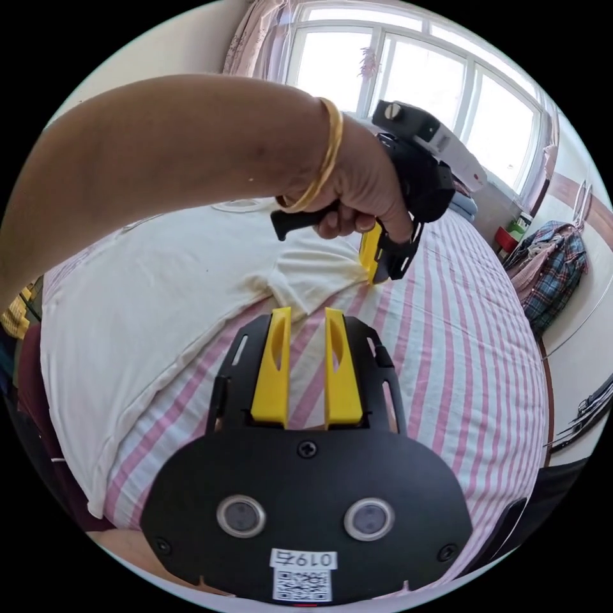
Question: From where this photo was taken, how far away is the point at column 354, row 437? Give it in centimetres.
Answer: Estimated at 4.7 centimetres.

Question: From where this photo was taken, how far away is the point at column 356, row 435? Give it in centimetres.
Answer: Estimated at 4.7 centimetres.

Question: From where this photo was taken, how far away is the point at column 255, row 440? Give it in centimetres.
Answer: Estimated at 4.6 centimetres.

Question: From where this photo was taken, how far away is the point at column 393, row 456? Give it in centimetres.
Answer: Estimated at 4.0 centimetres.

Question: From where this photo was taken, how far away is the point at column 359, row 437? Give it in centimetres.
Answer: Estimated at 4.7 centimetres.

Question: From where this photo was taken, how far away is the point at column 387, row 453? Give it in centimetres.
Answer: Estimated at 4.2 centimetres.

